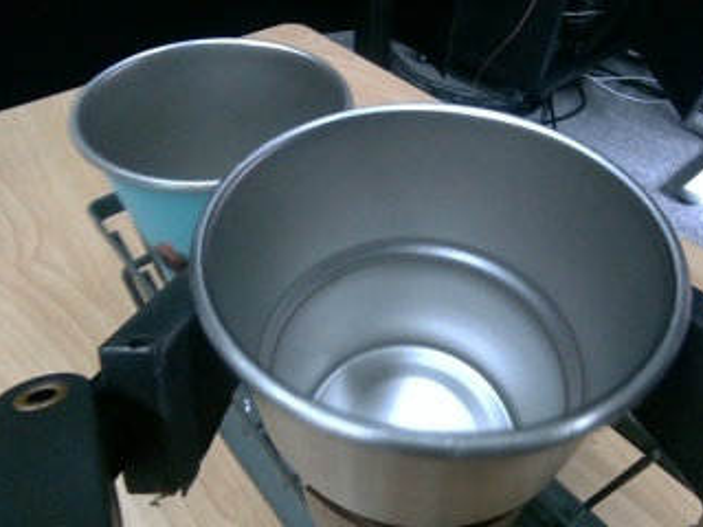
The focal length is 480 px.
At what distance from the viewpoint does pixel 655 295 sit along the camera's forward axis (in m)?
0.072

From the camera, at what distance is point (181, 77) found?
180 millimetres

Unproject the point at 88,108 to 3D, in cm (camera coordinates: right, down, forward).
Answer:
(-8.1, -4.8, 15.1)

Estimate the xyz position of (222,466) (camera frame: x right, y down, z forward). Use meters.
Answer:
(-0.061, 0.098, 0.232)

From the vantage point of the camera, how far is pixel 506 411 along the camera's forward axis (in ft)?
0.385

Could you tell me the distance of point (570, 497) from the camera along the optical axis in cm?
18.5

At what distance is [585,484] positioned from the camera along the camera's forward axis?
0.224 meters

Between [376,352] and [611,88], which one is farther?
[611,88]

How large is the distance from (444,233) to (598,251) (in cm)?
3.6

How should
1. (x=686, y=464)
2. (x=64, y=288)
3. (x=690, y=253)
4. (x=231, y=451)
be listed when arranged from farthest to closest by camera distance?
(x=690, y=253) → (x=64, y=288) → (x=231, y=451) → (x=686, y=464)

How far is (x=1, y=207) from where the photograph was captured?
0.351m

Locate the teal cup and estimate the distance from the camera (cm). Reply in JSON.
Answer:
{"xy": [181, 121], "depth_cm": 18.9}

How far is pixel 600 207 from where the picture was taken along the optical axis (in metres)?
0.085

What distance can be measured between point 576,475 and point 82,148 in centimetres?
24.6

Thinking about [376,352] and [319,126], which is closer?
[319,126]

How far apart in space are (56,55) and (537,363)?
0.998 metres

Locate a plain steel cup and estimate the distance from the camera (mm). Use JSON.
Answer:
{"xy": [436, 319], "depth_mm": 126}

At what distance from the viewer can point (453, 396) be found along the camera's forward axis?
122 millimetres

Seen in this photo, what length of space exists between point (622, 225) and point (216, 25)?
1165 millimetres
